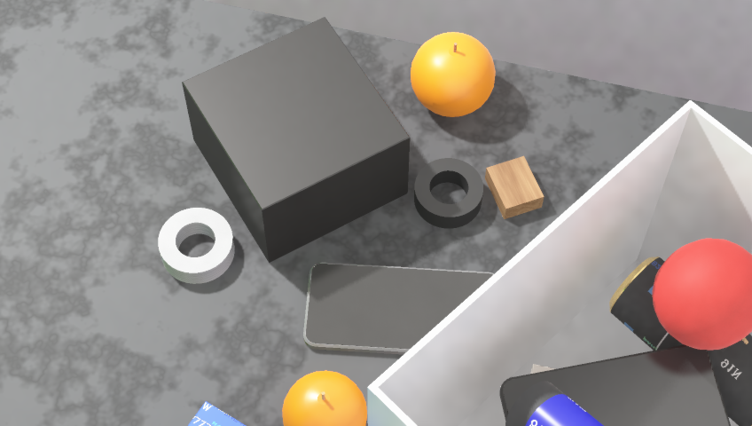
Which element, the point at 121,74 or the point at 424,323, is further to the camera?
the point at 121,74

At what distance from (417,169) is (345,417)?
254mm

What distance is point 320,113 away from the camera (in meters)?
1.08

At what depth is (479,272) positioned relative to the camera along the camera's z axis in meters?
1.10

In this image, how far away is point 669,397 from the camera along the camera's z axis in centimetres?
92.5

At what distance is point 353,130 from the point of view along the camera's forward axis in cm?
107.4

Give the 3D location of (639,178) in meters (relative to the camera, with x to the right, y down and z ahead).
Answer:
(0.182, -0.024, 0.951)

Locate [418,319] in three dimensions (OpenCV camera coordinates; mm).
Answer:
(33, 84, 1080)

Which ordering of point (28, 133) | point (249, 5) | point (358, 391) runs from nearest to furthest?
point (358, 391)
point (28, 133)
point (249, 5)

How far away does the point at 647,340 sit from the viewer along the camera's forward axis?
38.25 inches

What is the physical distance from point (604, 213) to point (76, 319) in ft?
1.40

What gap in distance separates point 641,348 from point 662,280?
7.00 inches

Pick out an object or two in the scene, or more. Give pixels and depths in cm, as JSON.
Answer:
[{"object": "box", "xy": [298, 138], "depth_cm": 107.1}]

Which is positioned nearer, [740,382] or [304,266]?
[740,382]

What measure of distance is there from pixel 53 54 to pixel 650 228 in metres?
0.54

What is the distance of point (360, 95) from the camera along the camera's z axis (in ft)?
3.58

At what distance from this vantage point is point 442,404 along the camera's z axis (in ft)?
3.17

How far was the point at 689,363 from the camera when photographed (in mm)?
934
